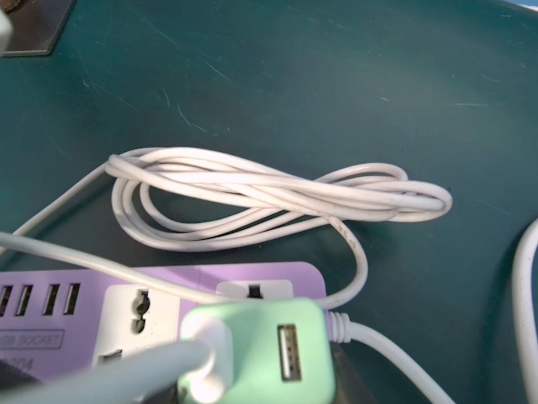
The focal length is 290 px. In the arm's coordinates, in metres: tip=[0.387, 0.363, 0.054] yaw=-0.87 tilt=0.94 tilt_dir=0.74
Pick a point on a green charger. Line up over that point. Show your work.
Green charger: pixel (257, 360)
Spot straight below the gripper: (252, 364)
Error right in the picture ≈ 0.002 m
Error up in the picture ≈ 0.001 m
Picture right, in the arm's axes = (cos(yaw), sin(yaw)) = (cos(-0.87), sin(-0.87)) = (0.645, -0.764)
Picture up, in the arm's axes = (-sin(yaw), cos(yaw)) = (0.764, 0.645)
Move = error right × picture right + error up × picture up = 0.002 × (0.645, -0.764) + 0.001 × (0.764, 0.645) = (0.002, -0.001) m
Goal = tip + move = (0.387, 0.363) + (0.002, -0.001) = (0.389, 0.362) m
Length of the move = √(0.002² + (-0.001)²) = 0.002 m
Lined up before moving (within 0.02 m)? 0.002 < 0.02, so yes
